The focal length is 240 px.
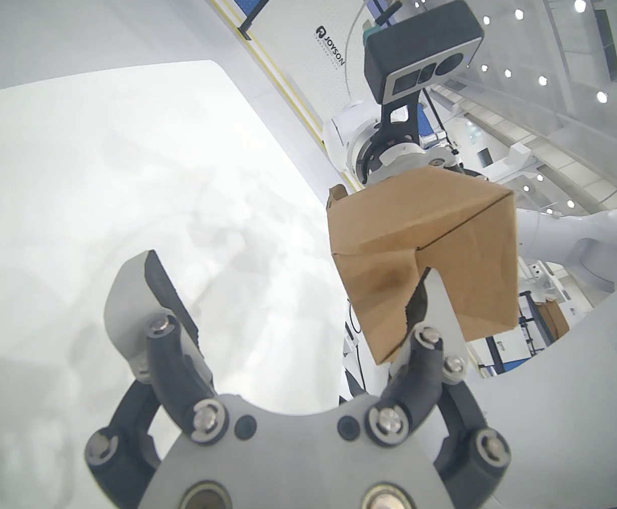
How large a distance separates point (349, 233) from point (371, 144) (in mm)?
164

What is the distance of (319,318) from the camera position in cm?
48.0

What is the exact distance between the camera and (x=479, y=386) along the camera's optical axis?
433 mm

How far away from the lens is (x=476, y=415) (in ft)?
0.233

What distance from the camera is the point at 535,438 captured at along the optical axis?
30.9 cm

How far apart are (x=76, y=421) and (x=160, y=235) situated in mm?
187

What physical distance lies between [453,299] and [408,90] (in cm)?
14.4

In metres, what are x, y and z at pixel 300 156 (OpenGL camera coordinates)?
(-0.076, 0.926, -2.281)

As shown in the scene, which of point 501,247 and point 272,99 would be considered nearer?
point 501,247

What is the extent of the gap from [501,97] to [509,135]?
965 millimetres

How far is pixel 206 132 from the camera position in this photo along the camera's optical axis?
41.0cm

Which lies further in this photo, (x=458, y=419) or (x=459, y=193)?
(x=459, y=193)

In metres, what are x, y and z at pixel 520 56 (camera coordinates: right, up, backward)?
(3.975, 3.696, -4.221)

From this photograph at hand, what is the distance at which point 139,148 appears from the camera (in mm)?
292

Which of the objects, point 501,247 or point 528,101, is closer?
point 501,247

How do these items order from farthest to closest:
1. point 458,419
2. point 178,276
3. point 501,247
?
point 178,276
point 501,247
point 458,419

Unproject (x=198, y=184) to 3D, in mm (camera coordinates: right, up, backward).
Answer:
(-163, 105, -352)

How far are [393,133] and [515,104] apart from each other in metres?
7.029

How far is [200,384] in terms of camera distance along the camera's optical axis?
0.065 metres

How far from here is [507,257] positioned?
10.8cm

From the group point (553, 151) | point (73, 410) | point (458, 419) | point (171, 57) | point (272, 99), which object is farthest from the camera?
point (553, 151)

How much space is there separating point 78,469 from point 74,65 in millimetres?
1414

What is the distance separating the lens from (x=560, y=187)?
170.40 inches
